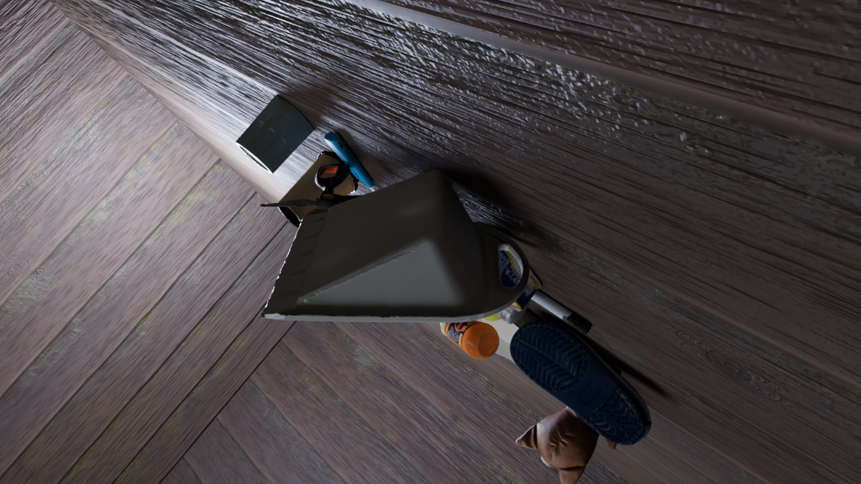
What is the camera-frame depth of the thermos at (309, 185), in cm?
109.1
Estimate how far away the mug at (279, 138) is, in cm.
104.1
